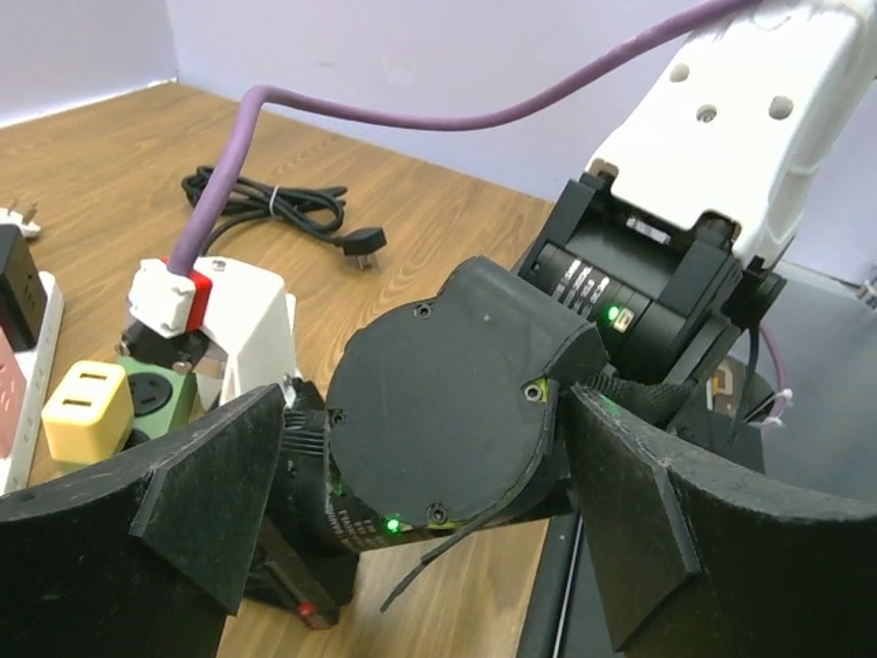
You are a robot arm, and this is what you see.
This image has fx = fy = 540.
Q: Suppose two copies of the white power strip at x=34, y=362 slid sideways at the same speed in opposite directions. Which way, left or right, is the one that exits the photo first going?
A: left
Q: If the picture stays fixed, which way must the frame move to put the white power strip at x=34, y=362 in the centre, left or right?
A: left
